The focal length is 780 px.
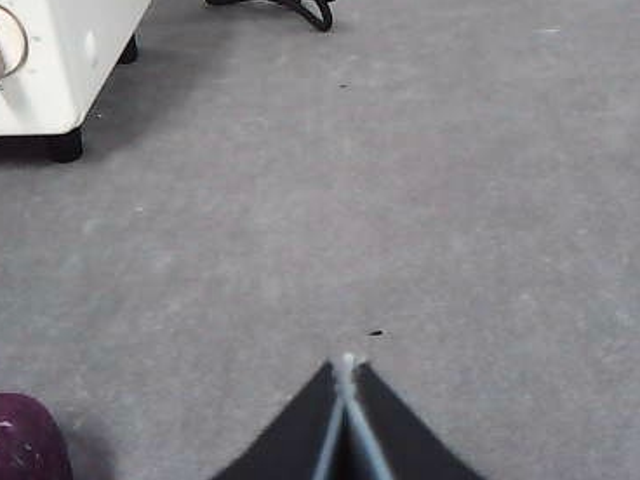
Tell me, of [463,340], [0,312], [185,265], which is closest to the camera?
[463,340]

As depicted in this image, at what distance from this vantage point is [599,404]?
0.279 metres

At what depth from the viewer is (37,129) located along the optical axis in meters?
0.406

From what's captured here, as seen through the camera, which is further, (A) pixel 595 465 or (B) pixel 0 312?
(B) pixel 0 312

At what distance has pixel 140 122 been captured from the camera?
47.9cm

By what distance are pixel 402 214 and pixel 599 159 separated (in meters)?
0.123

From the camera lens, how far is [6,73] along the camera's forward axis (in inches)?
15.09

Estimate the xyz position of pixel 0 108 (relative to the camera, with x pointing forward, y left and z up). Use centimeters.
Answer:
(39.7, 15.8, 6.5)

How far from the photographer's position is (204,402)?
28.8 cm

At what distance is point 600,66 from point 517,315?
277 millimetres

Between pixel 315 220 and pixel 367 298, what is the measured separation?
0.066m

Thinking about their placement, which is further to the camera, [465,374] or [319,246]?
[319,246]

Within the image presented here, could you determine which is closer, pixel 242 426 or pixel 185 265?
pixel 242 426

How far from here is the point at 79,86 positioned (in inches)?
16.29

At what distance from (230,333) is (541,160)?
0.207 metres

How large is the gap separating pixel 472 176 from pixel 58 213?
21.2 centimetres

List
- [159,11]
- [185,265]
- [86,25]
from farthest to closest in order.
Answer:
[159,11], [86,25], [185,265]

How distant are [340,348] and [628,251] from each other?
14.5 cm

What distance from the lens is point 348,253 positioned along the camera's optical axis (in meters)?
0.360

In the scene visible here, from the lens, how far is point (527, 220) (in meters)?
0.378

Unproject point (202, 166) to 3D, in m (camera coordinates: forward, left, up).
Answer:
(0.431, 0.064, 0.041)

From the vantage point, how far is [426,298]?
0.332 metres

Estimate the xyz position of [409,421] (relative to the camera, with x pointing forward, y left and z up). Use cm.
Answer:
(10.5, -1.2, -2.4)
